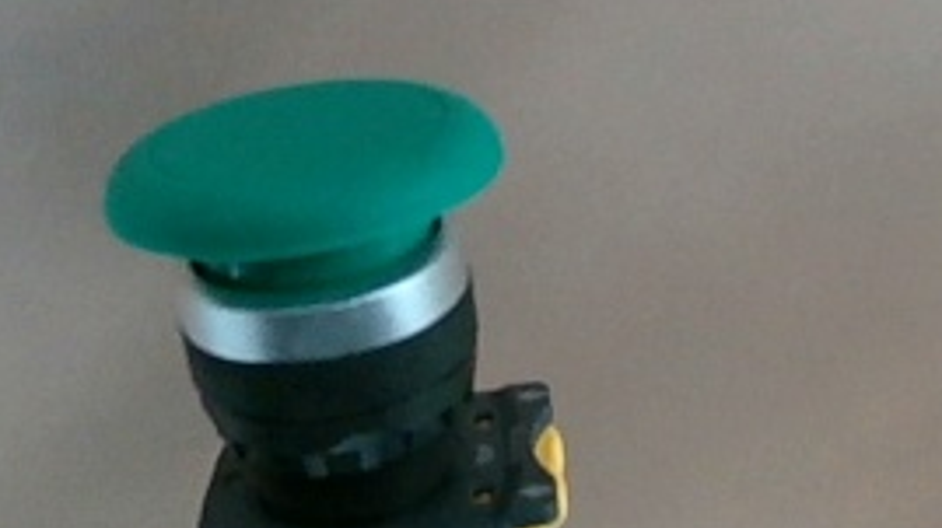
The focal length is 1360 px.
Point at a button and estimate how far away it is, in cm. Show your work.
Pixel: (313, 176)
Edge pixels: (106, 190), (485, 190)
Span in the image = 485 − 106 = 379 px
Physical span ≈ 3.6 cm
Distance from the camera = focal length × physical span / span in the image = 1360 × 3.6 / 379 = 12.9 cm
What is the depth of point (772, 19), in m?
0.275
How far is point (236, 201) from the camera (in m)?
0.123
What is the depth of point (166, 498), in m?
0.328
